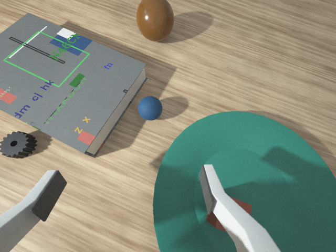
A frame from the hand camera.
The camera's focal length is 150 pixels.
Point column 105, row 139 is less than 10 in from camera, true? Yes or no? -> Yes
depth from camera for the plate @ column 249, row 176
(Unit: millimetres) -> 161
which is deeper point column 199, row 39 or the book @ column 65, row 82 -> point column 199, row 39
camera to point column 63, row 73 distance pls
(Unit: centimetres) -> 16.4
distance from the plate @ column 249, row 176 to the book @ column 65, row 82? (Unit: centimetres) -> 22.3
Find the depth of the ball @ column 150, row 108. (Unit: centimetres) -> 15.7
